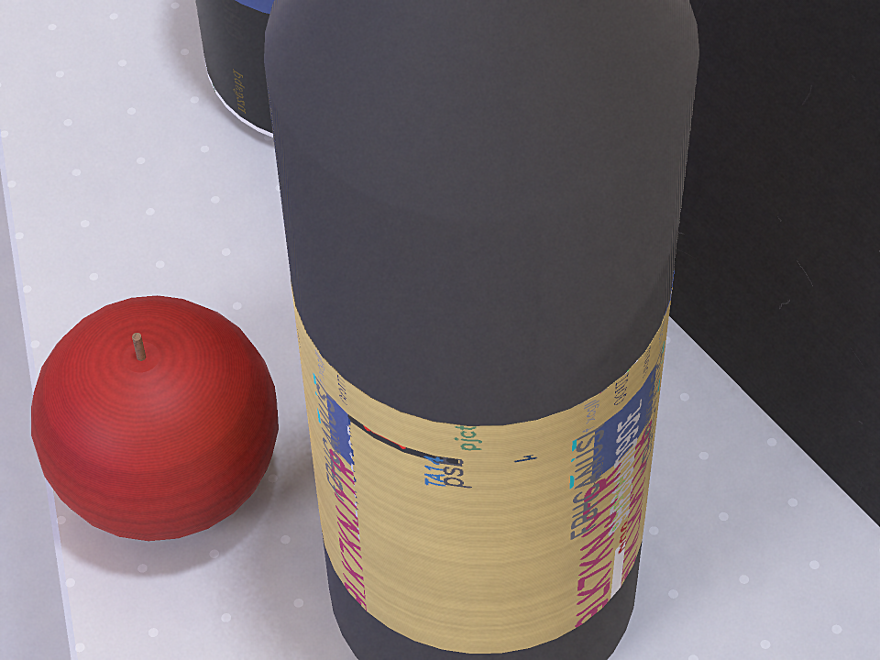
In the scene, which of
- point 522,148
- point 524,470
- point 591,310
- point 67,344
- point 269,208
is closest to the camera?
point 522,148

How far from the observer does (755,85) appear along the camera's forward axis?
59.5 centimetres

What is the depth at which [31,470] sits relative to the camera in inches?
58.34

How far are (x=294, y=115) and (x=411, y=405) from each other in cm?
8.2

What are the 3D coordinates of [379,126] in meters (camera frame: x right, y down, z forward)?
(-0.012, -0.039, 0.444)

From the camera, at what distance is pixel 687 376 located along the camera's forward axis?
2.300 ft

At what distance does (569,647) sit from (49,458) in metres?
0.151

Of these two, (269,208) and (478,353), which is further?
(269,208)

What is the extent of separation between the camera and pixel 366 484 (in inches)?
21.80

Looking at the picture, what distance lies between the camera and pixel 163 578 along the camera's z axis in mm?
666

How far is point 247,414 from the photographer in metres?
0.638

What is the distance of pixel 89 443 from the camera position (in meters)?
0.628

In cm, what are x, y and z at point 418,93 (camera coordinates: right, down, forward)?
(-0.4, -4.4, 43.7)

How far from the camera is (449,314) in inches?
18.75

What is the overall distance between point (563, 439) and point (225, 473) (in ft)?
0.465

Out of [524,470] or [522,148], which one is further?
[524,470]

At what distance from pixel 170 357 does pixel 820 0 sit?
20.2 centimetres

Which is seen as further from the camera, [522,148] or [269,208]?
[269,208]

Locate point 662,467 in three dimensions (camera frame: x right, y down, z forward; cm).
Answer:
(6.5, 4.0, 68.4)

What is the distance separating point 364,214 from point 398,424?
7.6 cm

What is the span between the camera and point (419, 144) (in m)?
0.442

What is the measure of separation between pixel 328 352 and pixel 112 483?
5.27 inches

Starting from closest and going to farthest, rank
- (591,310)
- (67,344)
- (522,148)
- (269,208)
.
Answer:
(522,148) → (591,310) → (67,344) → (269,208)
